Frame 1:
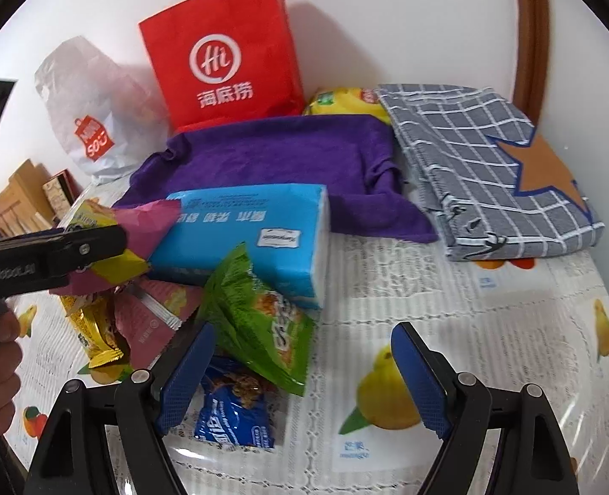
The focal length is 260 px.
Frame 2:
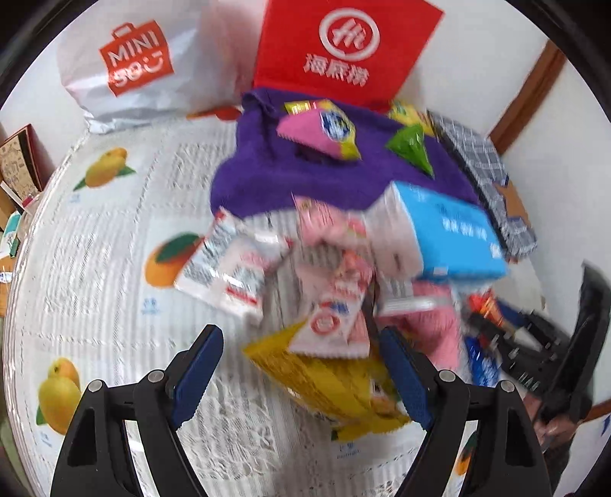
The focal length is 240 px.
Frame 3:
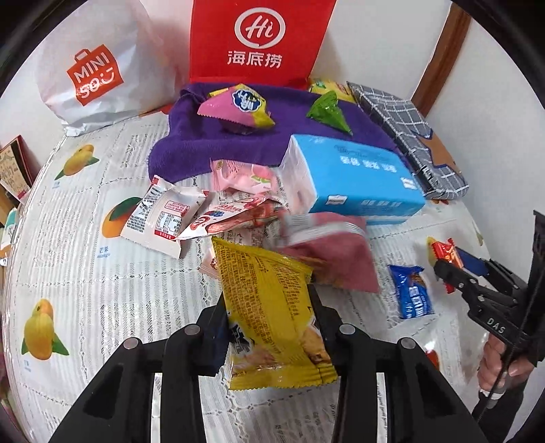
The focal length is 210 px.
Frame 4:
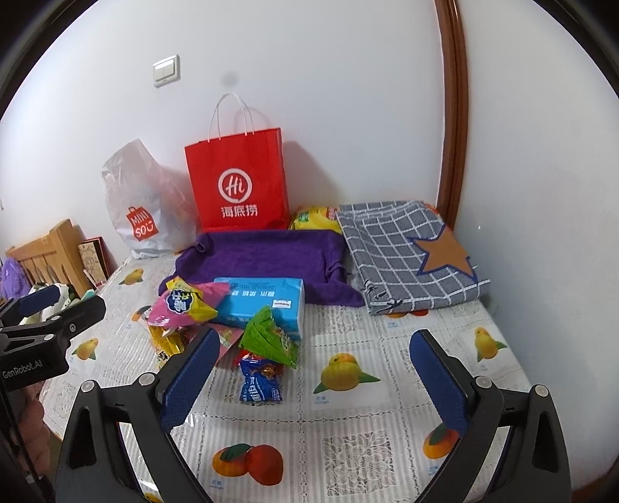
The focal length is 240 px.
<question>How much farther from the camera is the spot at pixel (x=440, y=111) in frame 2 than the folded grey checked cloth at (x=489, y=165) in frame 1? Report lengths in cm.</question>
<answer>15.8</answer>
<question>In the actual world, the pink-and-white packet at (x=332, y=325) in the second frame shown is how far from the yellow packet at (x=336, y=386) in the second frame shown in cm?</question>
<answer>3.1</answer>
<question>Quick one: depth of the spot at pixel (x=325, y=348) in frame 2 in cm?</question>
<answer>10.3</answer>
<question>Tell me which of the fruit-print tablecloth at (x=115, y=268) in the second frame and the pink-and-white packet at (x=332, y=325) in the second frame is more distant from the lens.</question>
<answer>fruit-print tablecloth</answer>
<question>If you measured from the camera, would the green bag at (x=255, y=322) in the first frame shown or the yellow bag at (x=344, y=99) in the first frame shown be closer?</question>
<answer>green bag</answer>
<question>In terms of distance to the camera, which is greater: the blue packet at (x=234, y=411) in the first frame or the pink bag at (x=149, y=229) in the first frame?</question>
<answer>pink bag</answer>
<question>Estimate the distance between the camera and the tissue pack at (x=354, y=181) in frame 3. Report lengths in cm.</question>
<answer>17.2</answer>
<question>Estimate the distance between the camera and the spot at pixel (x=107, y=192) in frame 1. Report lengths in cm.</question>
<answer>39.2</answer>
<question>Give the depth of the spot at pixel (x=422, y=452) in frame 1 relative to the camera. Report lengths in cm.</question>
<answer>11.2</answer>
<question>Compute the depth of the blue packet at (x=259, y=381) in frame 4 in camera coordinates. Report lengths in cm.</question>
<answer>26.0</answer>
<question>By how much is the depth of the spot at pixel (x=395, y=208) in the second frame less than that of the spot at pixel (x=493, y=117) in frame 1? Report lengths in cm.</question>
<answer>10.7</answer>
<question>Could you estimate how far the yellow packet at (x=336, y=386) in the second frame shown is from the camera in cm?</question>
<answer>9.7</answer>
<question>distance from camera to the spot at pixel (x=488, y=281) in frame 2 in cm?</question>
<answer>20.4</answer>
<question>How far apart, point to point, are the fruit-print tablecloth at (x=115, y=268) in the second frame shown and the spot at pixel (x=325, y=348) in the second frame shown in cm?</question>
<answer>16.9</answer>
